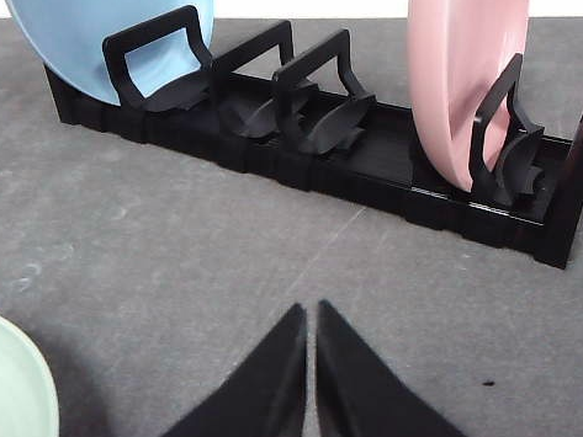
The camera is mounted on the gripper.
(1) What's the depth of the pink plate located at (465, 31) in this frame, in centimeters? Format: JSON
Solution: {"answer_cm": 35.6}
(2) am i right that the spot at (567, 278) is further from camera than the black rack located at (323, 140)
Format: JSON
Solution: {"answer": false}
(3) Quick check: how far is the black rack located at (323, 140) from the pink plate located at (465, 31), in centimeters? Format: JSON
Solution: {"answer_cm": 11.8}
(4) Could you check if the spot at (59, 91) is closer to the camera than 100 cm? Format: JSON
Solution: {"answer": true}
